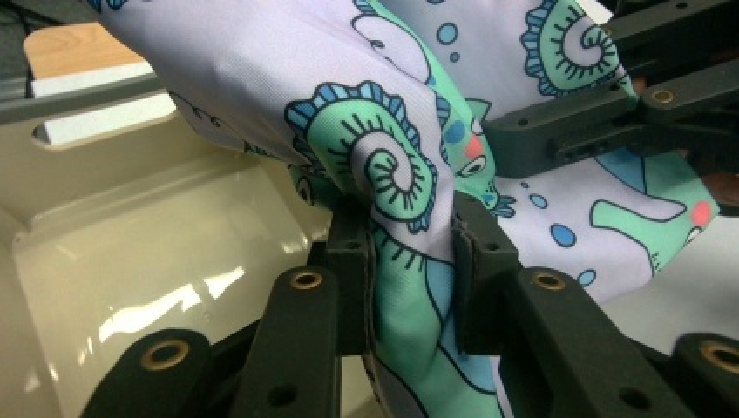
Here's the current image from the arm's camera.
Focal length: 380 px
Prompt: Which one is deeper in the image, the point at column 495, row 255 or the point at column 546, row 190?
Response: the point at column 546, row 190

Prompt: Check which of the point at column 196, row 206 and the point at column 483, row 46 is farther from the camera.
Response: the point at column 196, row 206

Prompt: Need the farther of the point at column 114, row 119 and the point at column 206, row 389 from the camera.
Response: the point at column 114, row 119

